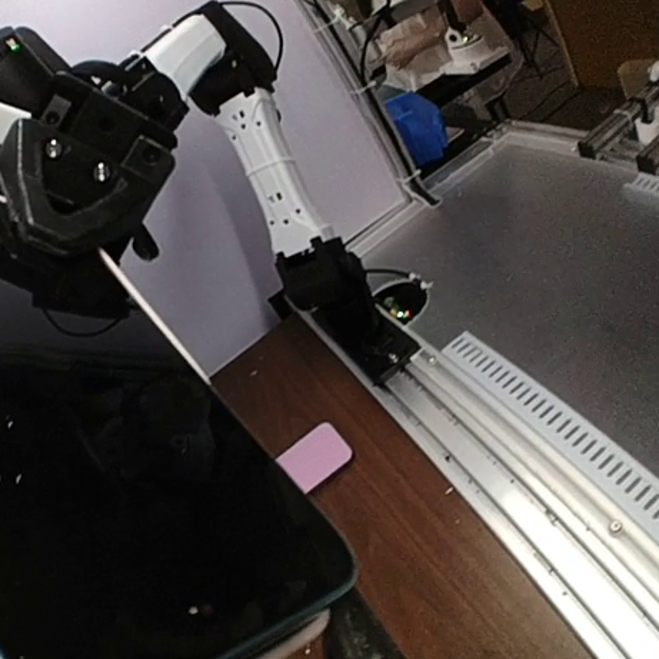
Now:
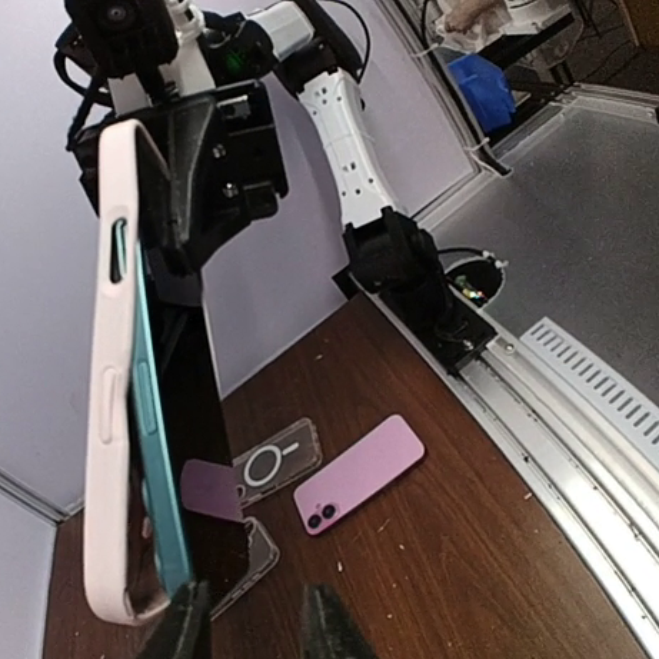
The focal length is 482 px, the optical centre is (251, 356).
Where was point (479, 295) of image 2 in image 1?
[406, 314]
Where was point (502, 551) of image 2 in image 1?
[426, 540]
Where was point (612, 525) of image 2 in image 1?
[529, 513]
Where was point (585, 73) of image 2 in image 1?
[525, 111]
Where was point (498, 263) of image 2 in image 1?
[423, 285]
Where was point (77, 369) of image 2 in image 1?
hidden
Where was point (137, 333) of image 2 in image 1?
moved
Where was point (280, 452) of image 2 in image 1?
hidden
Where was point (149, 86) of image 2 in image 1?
moved
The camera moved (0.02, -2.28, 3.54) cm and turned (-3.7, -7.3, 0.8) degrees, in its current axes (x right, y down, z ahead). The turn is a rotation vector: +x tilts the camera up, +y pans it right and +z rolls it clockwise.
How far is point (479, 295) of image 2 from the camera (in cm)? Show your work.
Match in image 1: (406, 314)
Lens distortion: too large to triangulate
Depth ≈ 52.0 cm
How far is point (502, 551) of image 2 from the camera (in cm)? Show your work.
Match in image 1: (426, 540)
Lens distortion: too large to triangulate
Depth ≈ 32.7 cm
